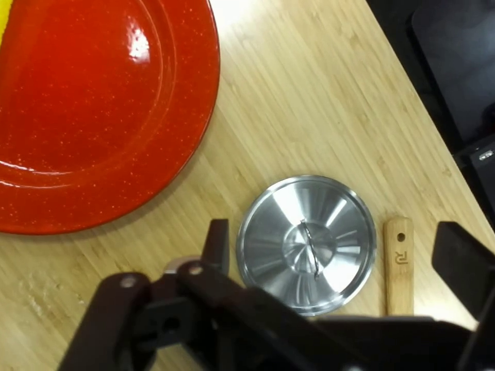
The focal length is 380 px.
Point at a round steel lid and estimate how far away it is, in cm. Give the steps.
Pixel: (306, 240)
Edges: (249, 209), (368, 275)
Apparent size = √((368 - 249)² + (275 - 209)²) = 136 px
Physical size ≈ 12.0 cm
Distance from the camera = focal length × physical size / apparent size = 380 × 12.0 / 136 = 33.5 cm
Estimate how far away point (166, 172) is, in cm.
28.8
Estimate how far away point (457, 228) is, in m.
0.147
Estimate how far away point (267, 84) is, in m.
0.314
